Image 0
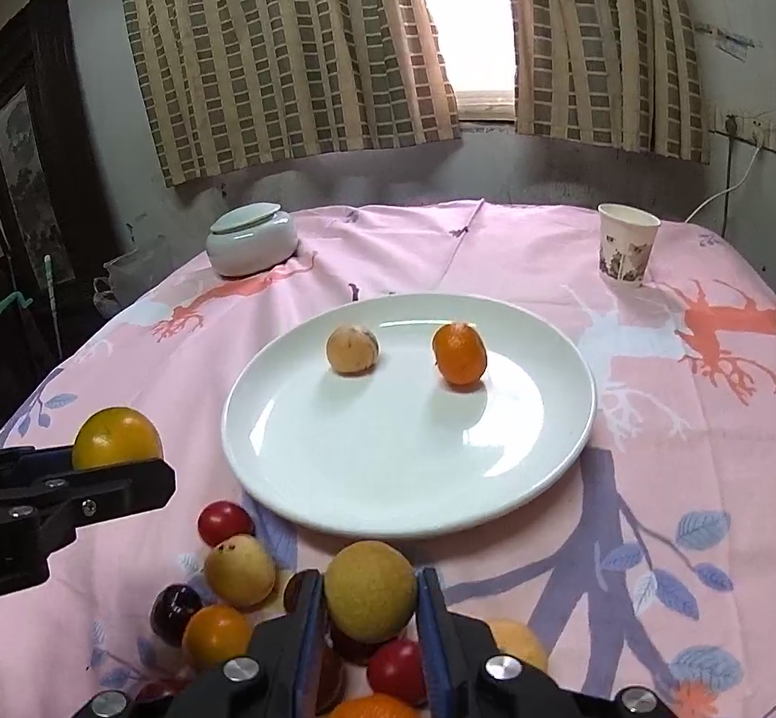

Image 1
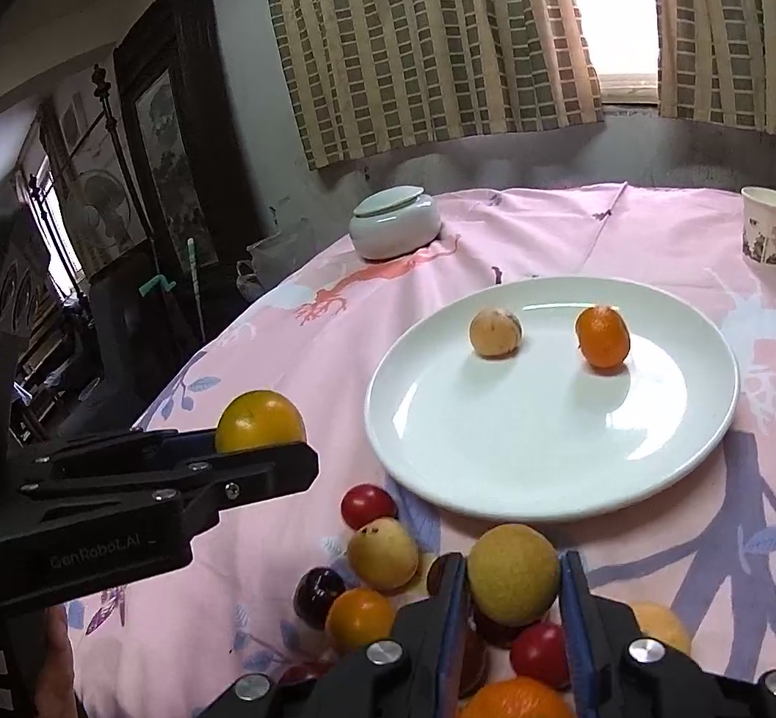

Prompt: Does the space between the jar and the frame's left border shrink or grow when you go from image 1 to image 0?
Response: Shrink.

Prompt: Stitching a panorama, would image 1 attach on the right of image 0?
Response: No.

